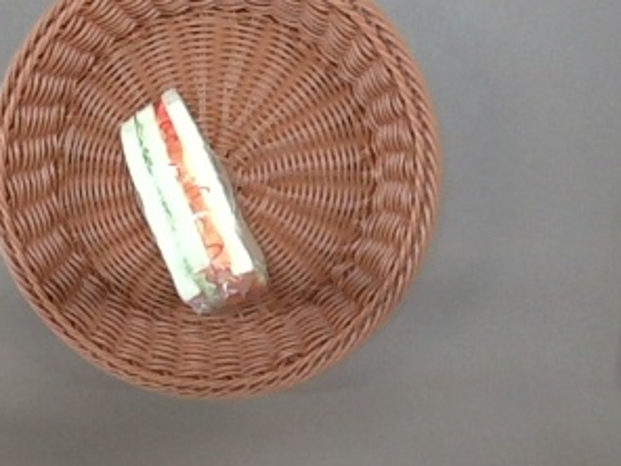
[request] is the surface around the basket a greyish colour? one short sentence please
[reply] yes, the surface around it is grey.
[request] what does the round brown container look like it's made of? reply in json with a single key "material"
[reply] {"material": "woven wicker or rattan-like strands"}
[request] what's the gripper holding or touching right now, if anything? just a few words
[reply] nothing that i can see
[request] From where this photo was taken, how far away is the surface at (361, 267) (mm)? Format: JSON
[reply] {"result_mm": 570}
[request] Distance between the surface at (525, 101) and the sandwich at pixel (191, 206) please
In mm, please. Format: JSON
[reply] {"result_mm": 249}
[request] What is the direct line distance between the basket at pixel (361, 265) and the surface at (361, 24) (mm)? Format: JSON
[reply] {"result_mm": 157}
